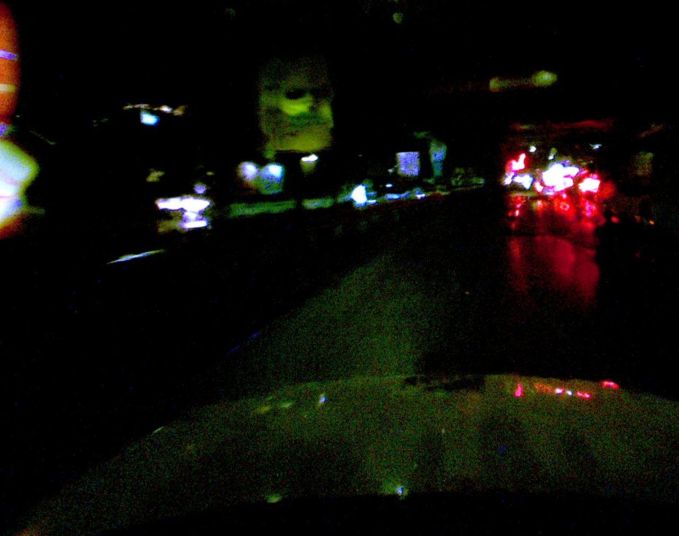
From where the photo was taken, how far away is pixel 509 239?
44.2 ft

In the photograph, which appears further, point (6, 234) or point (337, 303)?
point (6, 234)

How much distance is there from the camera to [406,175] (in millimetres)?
29246

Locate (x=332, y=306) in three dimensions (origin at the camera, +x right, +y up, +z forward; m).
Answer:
(-0.03, -0.47, 6.87)

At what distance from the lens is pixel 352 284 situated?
320 inches

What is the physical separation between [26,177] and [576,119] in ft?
92.5

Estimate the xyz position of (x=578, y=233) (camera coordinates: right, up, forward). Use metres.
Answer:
(7.14, 0.89, 14.26)

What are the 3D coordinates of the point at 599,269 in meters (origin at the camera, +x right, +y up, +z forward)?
(4.64, -0.11, 8.59)

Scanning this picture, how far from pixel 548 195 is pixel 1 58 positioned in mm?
34804

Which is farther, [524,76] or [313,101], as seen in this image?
[524,76]

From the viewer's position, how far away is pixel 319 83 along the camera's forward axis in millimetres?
15257

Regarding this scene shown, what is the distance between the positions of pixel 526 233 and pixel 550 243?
2.51 m

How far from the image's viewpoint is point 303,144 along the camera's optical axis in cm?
1578

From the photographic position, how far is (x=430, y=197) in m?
28.9

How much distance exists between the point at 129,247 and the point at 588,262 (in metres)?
9.64

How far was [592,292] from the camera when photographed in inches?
271

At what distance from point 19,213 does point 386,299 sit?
5.54m

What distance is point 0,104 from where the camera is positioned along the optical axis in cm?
801

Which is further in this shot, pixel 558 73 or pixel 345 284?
pixel 558 73

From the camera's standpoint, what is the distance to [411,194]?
29.1 meters

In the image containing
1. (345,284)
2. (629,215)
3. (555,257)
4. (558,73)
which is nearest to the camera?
(345,284)

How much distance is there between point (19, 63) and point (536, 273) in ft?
28.2

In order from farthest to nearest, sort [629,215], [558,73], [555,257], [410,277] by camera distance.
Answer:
1. [558,73]
2. [629,215]
3. [555,257]
4. [410,277]
